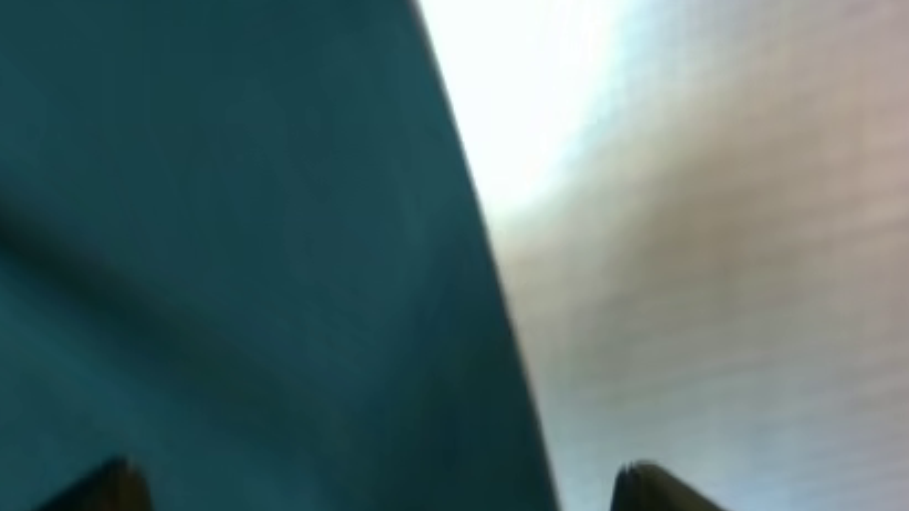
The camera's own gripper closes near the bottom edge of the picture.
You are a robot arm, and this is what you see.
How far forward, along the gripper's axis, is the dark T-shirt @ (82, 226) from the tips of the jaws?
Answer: 12.8 centimeters
